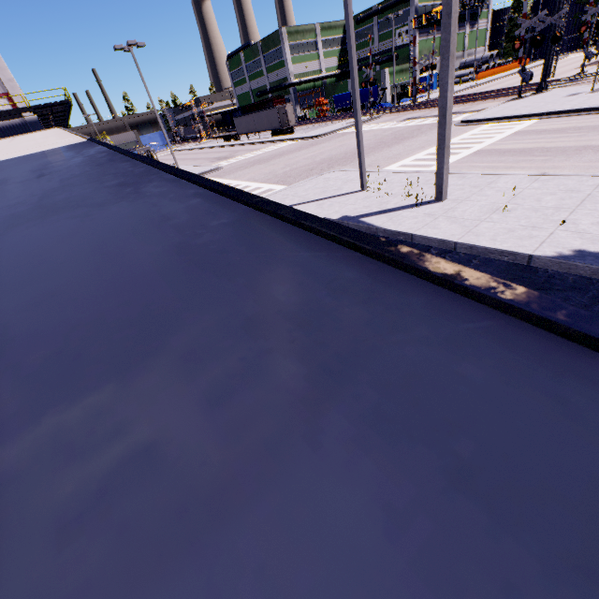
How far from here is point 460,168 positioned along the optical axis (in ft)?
40.3

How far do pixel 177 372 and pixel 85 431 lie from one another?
0.50ft

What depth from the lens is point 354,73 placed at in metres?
9.63

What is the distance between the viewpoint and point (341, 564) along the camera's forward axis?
29cm

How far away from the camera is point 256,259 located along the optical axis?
809 millimetres

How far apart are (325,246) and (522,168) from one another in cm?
1346

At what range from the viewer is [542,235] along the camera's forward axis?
6.28 m

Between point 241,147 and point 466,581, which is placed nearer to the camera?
point 466,581

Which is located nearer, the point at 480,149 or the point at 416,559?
the point at 416,559

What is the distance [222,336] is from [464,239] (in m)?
7.52

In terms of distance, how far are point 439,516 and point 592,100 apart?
25.9 meters

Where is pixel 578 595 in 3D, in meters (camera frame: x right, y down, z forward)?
(0.24, 0.25, 0.26)

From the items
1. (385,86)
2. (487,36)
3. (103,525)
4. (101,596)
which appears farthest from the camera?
(487,36)

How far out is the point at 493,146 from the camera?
556 inches

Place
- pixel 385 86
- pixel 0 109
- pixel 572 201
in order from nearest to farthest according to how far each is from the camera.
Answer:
pixel 572 201 < pixel 0 109 < pixel 385 86

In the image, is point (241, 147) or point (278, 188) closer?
point (278, 188)

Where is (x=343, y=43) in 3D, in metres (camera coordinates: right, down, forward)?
(9.22, -53.10, 62.12)

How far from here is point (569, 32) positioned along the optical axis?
6600 cm

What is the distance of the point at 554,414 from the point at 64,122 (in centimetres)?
5833

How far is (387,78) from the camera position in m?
51.5

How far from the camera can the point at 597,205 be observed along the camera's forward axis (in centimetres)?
685

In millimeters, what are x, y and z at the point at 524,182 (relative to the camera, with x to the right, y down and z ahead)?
(6717, -3505, 8938)

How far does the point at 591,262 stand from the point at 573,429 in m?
6.86
